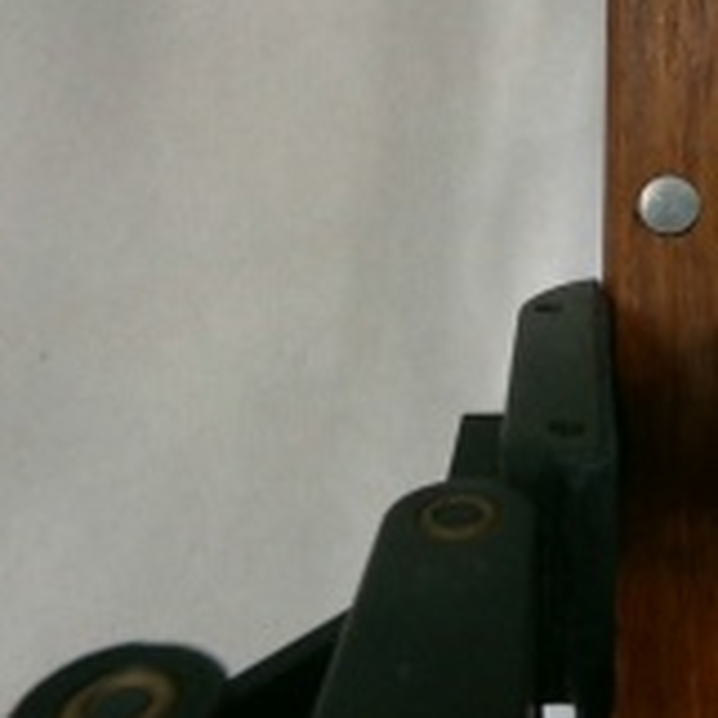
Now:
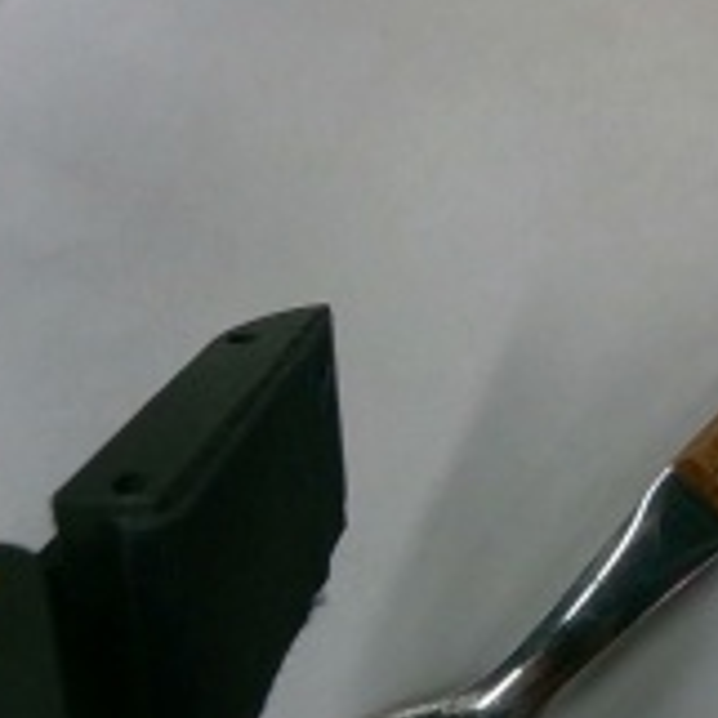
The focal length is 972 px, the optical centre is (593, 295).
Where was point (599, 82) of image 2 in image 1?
[142, 464]
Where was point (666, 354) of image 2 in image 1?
hidden
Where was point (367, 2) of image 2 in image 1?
out of view
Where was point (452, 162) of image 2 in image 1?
[25, 581]
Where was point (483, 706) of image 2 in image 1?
out of view
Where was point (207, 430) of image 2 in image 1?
on the gripper
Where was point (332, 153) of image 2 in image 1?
out of view
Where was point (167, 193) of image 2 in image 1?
out of view
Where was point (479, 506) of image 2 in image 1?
out of view
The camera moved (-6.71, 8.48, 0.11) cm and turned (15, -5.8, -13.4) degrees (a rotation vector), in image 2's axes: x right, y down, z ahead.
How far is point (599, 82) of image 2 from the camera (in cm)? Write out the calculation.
In image 1: (142, 464)
Lens distortion: small
With the camera's turn undone = (142, 464) rotated by (-15, 5.8, 13.4) degrees = (173, 624)
Disparity in y = 624 - 82 = 542 px
Pixels from centre = 624 - 295 = 329 px
Depth = (focal length * move down - pixels from centre * move ahead) / disparity = (972 * 8.48 - 329 * 0.11) / 542 = (8242.56 - 36.19) / 542 = 8206.37 / 542 = 15.1 cm
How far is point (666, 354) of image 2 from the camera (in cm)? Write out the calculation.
In image 1: hidden, so can't triangulate
Depth ~ 14.1 cm
